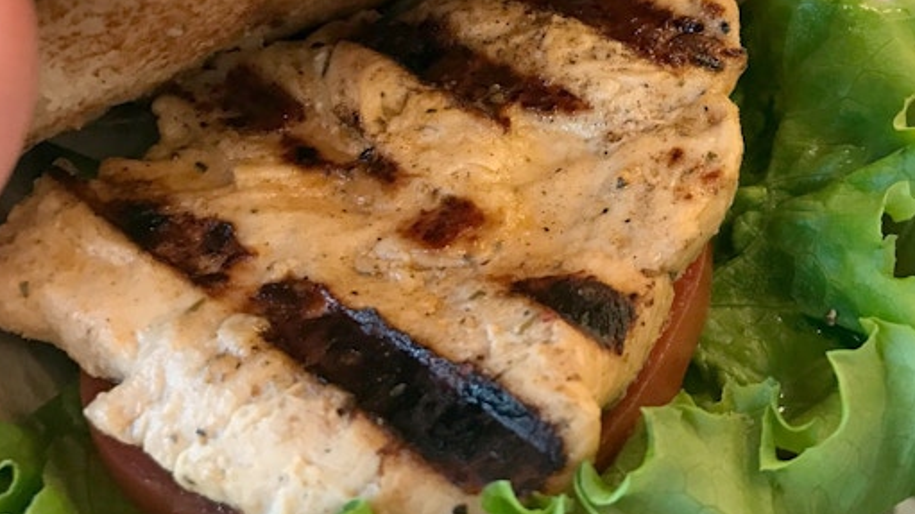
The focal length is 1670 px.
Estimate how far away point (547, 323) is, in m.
0.23
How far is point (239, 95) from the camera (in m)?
0.27
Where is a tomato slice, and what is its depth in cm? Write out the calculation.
Location: (663, 357)
Opposite edges: (600, 468), (711, 248)
Apparent size = √((711 − 600)² + (468 − 248)²) = 246 px
Real size ≈ 3.7 cm
Depth = focal length × real size / apparent size = 1670 × 3.7 / 246 = 25.1 cm
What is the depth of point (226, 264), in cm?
23.7
